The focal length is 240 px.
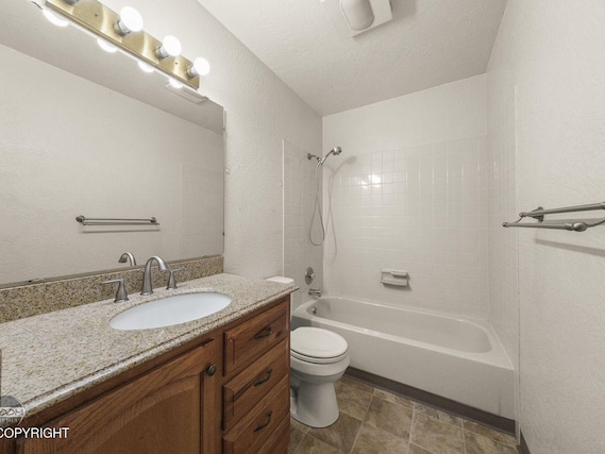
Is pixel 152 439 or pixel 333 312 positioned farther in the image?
pixel 333 312

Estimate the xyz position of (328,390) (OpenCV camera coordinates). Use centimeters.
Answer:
(15, 98, 143)

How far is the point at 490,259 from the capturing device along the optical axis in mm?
1871

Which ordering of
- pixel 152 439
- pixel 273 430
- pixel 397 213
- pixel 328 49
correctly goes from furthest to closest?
1. pixel 397 213
2. pixel 328 49
3. pixel 273 430
4. pixel 152 439

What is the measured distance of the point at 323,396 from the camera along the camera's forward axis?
4.65 feet

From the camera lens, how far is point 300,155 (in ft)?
7.15

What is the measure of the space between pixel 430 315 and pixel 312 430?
4.29ft

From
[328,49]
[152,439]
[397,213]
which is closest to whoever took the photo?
[152,439]

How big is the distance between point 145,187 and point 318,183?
1.73 m

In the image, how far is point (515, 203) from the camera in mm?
1334

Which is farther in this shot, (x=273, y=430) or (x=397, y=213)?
(x=397, y=213)

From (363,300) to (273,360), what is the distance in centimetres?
154

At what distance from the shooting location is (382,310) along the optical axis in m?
2.25

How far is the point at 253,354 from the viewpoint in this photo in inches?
35.1

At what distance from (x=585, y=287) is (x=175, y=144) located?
165cm

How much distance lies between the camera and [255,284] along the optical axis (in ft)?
3.84

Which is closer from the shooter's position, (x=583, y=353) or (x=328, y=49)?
(x=583, y=353)

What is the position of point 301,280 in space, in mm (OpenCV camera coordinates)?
(-19, 489, 2186)

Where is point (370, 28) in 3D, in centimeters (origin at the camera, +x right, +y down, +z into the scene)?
(40, -118, 143)

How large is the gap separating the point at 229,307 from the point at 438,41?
2.02 meters

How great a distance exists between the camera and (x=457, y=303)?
2025mm

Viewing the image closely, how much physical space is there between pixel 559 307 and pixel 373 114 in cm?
202

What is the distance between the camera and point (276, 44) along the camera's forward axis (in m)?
1.58
